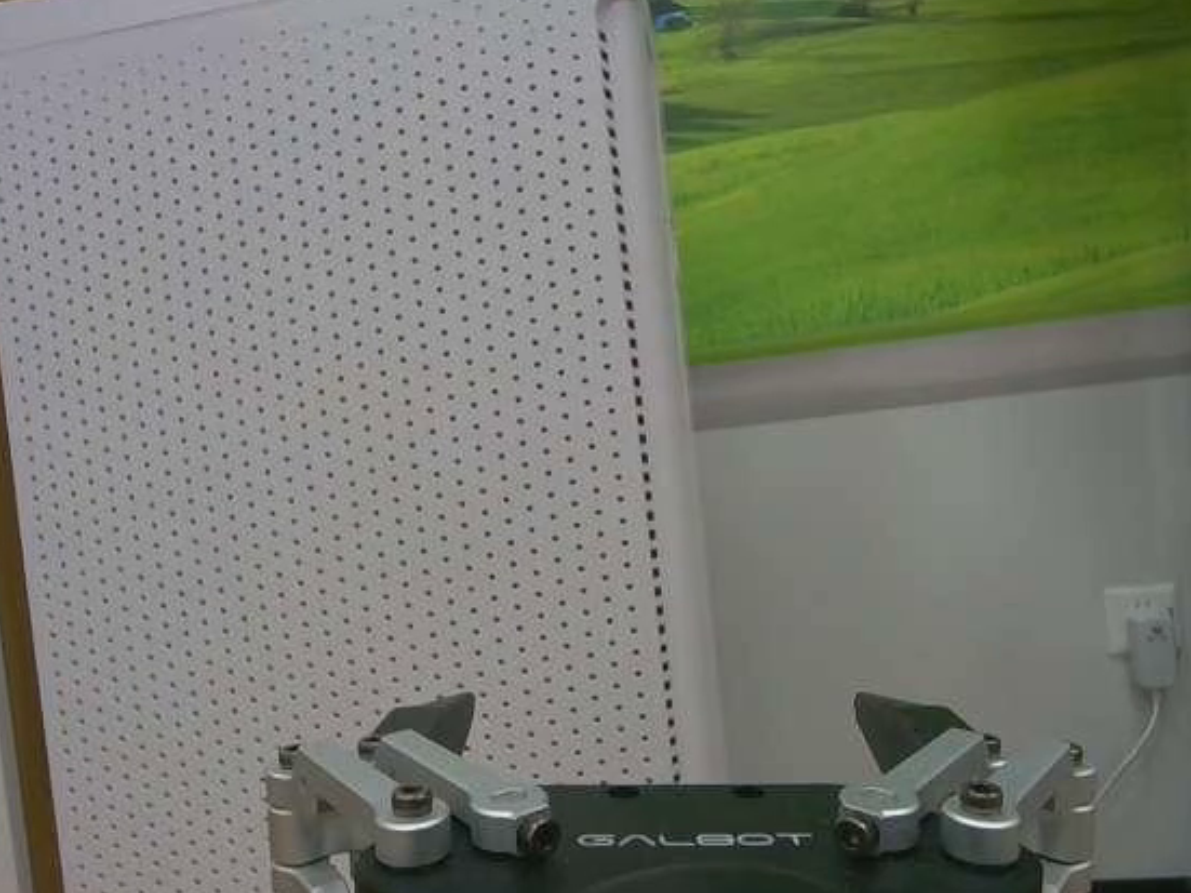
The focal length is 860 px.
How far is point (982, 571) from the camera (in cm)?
108.8
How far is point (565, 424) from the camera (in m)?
0.622
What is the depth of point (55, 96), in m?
0.669
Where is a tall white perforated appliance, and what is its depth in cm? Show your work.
Pixel: (320, 418)
Edges: (22, 524), (688, 449)
Size in the image = √((688 - 22)² + (524 - 449)²) = 670 px
Physical size ≈ 54.5 cm
Distance = focal length · physical size / size in the image = 860 · 54.5 / 670 = 70.0 cm
